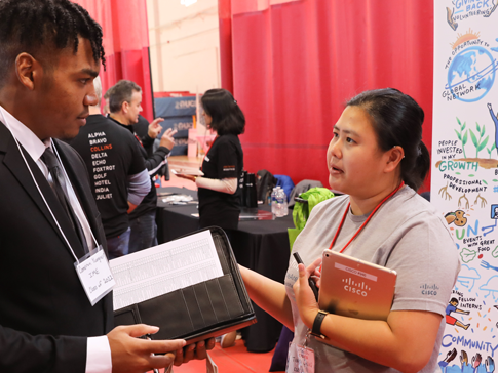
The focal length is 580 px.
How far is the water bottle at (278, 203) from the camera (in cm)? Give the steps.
Edge pixels: (277, 186), (280, 217)
Actual size ≈ 23.9 cm
Apparent size = sqrt((280 - 277)^2 + (217 - 186)^2) = 31 px
Depth = focal length * actual size / apparent size = 580 * 23.9 / 31 = 447.2 cm
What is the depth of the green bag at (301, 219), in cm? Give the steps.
Edge pixels: (334, 194), (289, 250)
Actual size ≈ 41.3 cm
Apparent size = sqrt((334 - 289)^2 + (250 - 194)^2) = 72 px
Depth = focal length * actual size / apparent size = 580 * 41.3 / 72 = 332.7 cm
